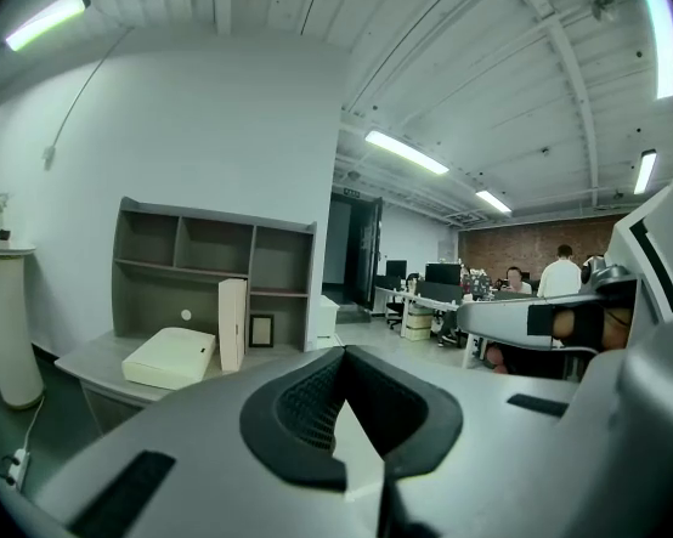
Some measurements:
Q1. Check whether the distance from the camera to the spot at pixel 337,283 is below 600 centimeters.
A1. Yep.

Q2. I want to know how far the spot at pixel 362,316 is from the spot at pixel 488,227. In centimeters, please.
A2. Around 420.5 centimeters.

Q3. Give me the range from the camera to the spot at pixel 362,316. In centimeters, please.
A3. Around 398.2 centimeters.

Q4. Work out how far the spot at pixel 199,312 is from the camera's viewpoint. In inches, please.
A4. Around 29.3 inches.

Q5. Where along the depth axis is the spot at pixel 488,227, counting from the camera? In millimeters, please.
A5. Around 4123 millimeters.

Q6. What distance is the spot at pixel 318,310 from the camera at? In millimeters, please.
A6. Around 960 millimeters.

